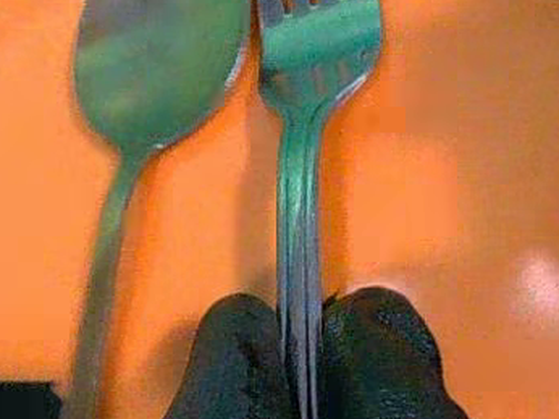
Of point x=420, y=177 and point x=215, y=413, the more distant from the viewpoint is point x=420, y=177.
Of point x=46, y=356 and point x=357, y=304, the more distant from the viewpoint is point x=46, y=356.
In camera coordinates, point x=558, y=222 has a depth of 10 cm.
Point x=501, y=319 has a depth from the camera of 10 cm.
